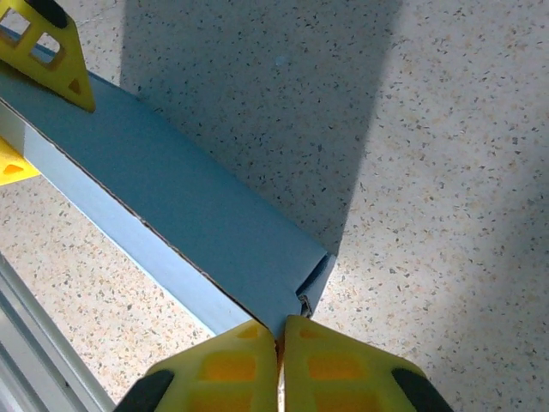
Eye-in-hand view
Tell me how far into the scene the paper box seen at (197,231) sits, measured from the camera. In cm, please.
12.1 centimetres

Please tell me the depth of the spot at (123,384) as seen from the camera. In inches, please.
10.4 inches

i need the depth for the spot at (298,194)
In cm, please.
24.0 centimetres

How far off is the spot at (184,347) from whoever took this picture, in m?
0.254 metres

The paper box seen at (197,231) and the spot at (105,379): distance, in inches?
8.8 inches

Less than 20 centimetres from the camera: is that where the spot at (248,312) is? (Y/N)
Y

